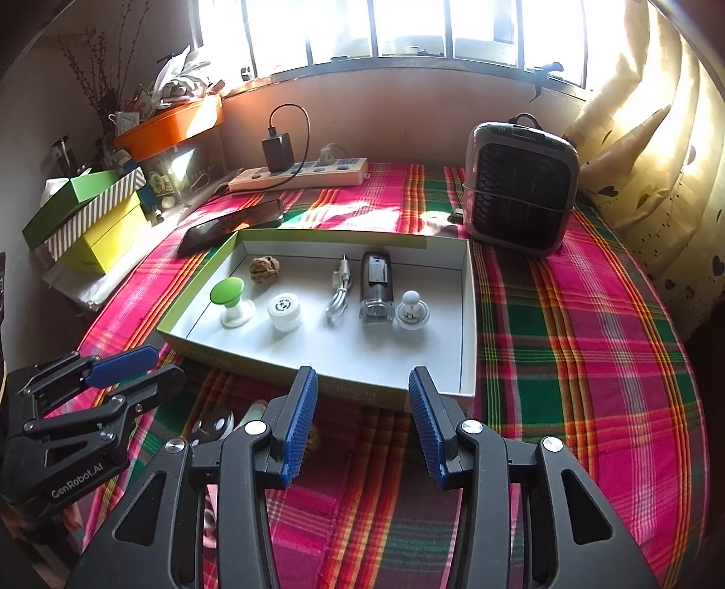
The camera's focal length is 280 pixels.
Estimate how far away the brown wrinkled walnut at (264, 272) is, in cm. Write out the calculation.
Actual span ≈ 2.6 cm
Edges: (264, 256), (264, 284)
Span in pixels = 284 - 256 = 28 px
Distance = focal length * actual span / span in pixels = 280 * 2.6 / 28 = 26.0 cm
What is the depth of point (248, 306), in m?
0.240
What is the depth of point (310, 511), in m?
0.128
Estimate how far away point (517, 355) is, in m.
0.185
